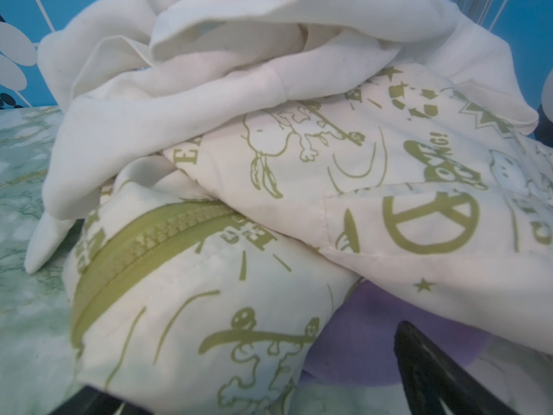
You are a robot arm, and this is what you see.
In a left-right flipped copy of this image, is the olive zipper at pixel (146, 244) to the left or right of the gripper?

Right

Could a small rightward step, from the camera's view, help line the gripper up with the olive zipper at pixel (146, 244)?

No

